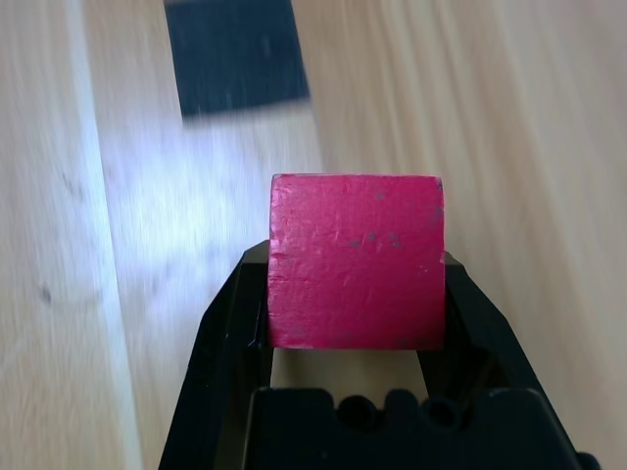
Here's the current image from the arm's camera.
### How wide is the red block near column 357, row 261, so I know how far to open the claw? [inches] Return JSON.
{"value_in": 1.6}

